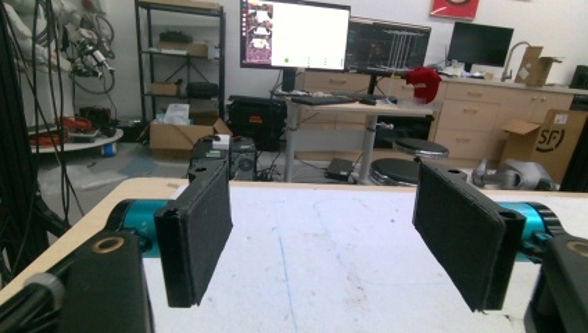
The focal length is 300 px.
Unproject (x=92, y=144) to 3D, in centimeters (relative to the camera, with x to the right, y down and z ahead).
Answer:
(-150.8, -15.9, 223.2)

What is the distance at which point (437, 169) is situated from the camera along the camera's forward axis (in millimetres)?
96

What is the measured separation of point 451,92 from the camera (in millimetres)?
2763

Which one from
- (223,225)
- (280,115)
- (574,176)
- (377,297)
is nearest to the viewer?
(223,225)

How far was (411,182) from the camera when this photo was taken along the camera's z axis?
1.24m

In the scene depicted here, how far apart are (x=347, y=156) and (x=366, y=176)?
66.5cm

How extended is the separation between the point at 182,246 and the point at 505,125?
137.98 inches

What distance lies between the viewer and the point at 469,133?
9.531ft

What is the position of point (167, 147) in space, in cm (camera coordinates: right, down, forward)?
(-101.6, -14.8, 240.2)

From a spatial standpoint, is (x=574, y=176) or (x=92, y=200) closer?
(x=574, y=176)

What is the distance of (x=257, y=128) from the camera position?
2.84 metres

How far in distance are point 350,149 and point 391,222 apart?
179.5cm

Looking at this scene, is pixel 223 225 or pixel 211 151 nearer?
pixel 223 225

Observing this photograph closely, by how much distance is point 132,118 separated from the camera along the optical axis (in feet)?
9.73

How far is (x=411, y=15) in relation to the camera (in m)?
3.06

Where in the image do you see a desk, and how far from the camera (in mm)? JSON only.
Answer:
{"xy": [354, 106], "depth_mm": 1565}

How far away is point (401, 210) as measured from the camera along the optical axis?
1.335ft

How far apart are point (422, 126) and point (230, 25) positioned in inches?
82.71
